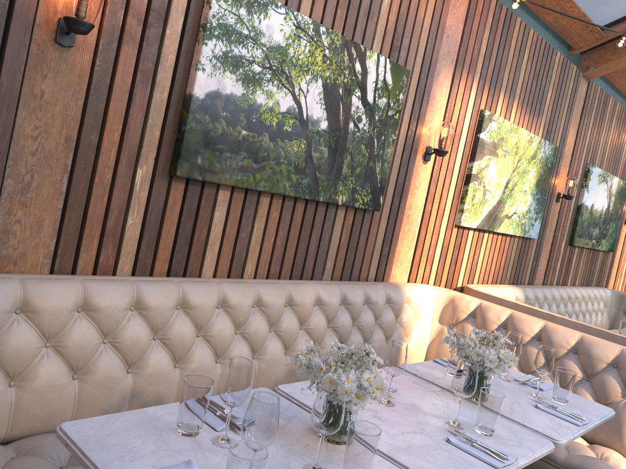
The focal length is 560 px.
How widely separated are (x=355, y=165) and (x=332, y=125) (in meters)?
0.35

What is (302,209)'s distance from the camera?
135 inches

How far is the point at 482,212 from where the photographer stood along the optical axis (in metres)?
4.95

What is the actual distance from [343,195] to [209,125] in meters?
1.12

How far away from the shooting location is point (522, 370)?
3.80m

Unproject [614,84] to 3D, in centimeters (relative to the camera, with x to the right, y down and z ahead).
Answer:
(368, -184, 677)

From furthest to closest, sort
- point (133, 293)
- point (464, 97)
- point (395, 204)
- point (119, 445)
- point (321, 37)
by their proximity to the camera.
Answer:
point (464, 97) > point (395, 204) > point (321, 37) > point (133, 293) > point (119, 445)

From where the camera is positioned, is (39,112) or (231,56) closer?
(39,112)

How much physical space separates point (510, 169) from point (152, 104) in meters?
3.64

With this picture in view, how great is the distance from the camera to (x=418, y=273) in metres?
4.52

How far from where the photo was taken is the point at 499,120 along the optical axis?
15.8 ft

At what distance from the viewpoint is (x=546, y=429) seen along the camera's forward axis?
235 centimetres

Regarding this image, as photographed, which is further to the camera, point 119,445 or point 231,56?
point 231,56

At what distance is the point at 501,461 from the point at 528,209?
4103 mm

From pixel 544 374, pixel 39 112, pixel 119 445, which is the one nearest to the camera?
pixel 119 445

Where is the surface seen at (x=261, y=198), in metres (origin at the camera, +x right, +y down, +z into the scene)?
(-0.29, -0.20, 3.18)

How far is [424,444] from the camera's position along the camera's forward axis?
1960 mm

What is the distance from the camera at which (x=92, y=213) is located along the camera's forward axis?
8.21 feet

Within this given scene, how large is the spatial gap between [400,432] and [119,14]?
6.65 feet

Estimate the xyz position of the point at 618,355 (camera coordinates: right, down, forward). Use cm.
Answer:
(187, 74, 350)

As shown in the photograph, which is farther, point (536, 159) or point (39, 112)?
point (536, 159)

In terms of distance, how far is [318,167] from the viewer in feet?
11.0

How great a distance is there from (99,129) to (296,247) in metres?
1.44
